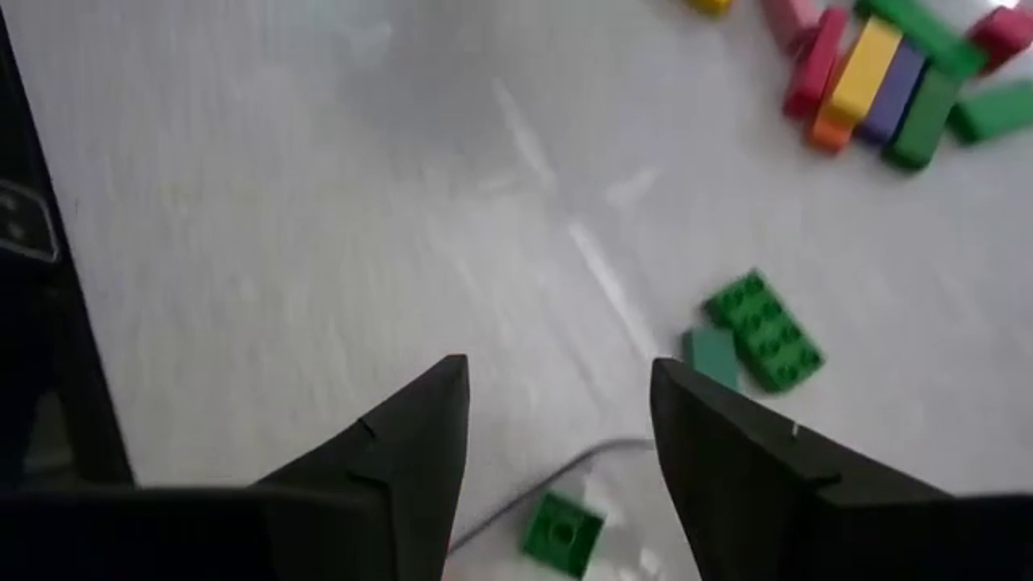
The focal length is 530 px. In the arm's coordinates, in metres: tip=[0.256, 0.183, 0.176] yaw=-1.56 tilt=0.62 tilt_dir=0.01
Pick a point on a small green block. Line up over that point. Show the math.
Small green block: pixel (562, 528)
Spot straight below the gripper: (535, 410)
Offset right in the picture ≈ 0.012 m
Offset up in the picture ≈ -0.056 m
Picture right, in the arm's axes = (cos(yaw), sin(yaw)) = (cos(-1.56), sin(-1.56)) = (0.011, -1.000)
Picture up, in the arm's axes = (-sin(yaw), cos(yaw)) = (1.000, 0.011)
Move = offset right × picture right + offset up × picture up = 0.012 × (0.011, -1.000) + (-0.056) × (1.000, 0.011) = (-0.056, -0.013) m
Target = tip + move = (0.256, 0.183) + (-0.056, -0.013) = (0.200, 0.170) m
Length of the move = √((-0.056)² + (-0.013)²) = 0.057 m
Lined up before the move (within 0.02 m)? 0.057 ≥ 0.02, so no
